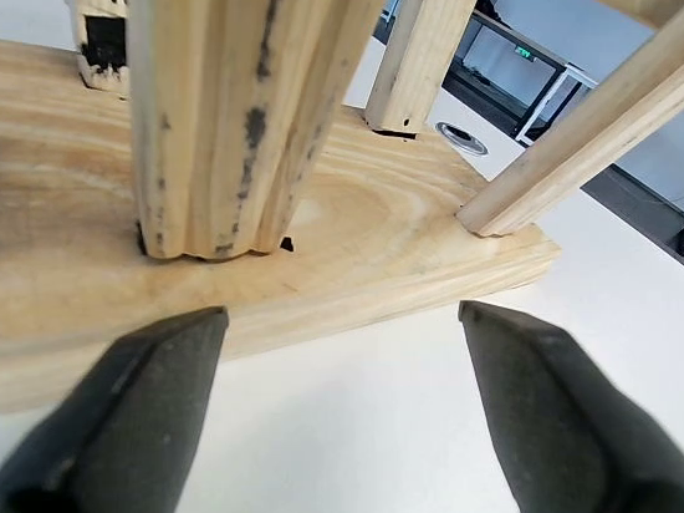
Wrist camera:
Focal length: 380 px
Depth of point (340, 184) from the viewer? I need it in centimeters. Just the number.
17.9

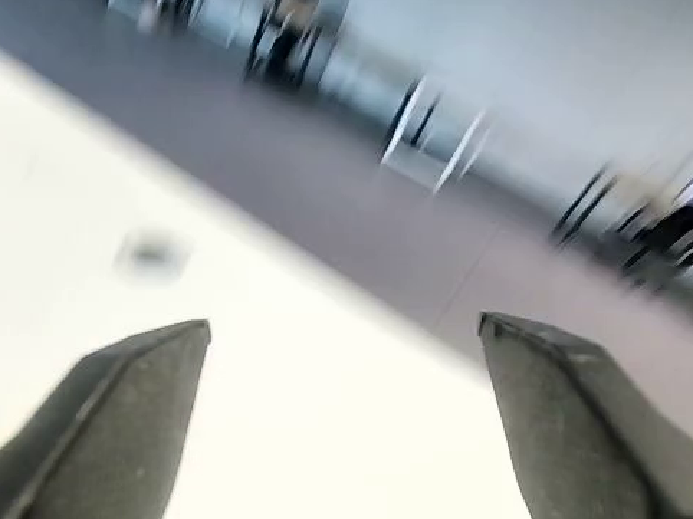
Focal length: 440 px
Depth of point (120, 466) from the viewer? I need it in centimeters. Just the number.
6.6

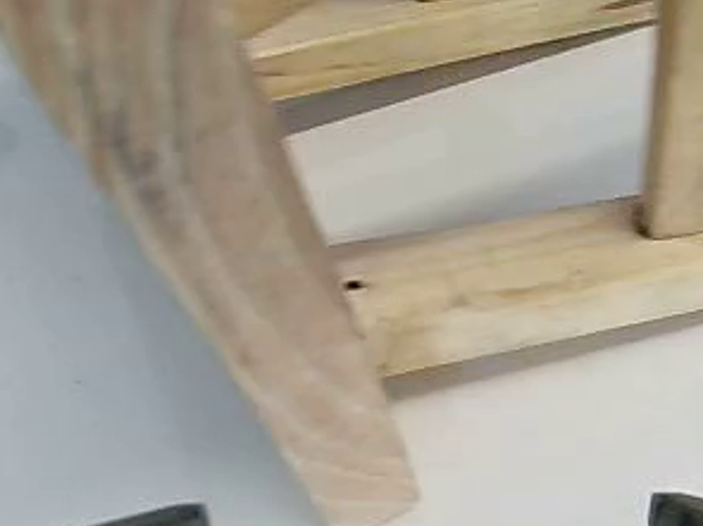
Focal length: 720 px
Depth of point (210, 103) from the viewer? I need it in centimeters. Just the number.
11.7

